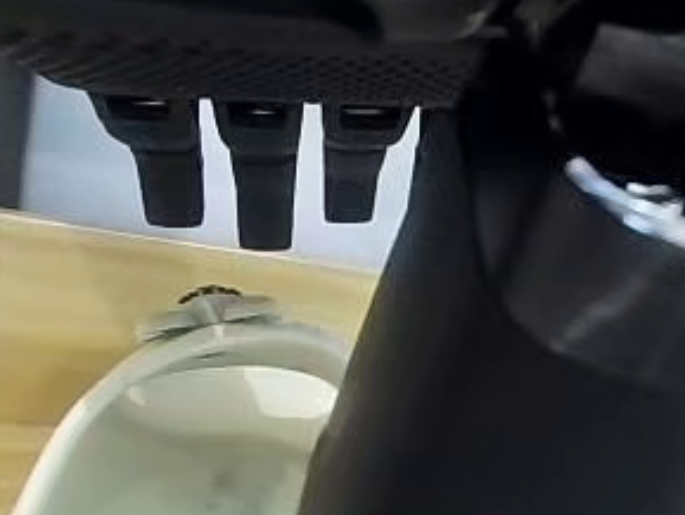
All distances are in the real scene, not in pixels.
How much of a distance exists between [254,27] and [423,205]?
0.071 feet

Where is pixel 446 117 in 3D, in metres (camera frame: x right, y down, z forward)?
(0.010, -0.013, 0.065)

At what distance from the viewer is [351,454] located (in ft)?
0.24

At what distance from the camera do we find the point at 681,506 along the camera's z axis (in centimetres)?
6.1

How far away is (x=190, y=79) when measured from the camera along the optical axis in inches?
2.91

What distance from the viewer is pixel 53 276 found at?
25.4 cm

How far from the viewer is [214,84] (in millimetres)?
76

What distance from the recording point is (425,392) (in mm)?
64

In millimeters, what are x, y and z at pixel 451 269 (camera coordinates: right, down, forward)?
(9, 1, 61)

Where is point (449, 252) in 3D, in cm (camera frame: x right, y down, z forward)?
(0.9, 0.0, 6.1)

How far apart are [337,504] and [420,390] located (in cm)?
1.8

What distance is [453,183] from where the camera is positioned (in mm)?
62

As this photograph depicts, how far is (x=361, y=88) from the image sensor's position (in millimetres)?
74

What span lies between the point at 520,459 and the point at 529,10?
3.7 centimetres

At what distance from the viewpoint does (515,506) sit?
0.202ft
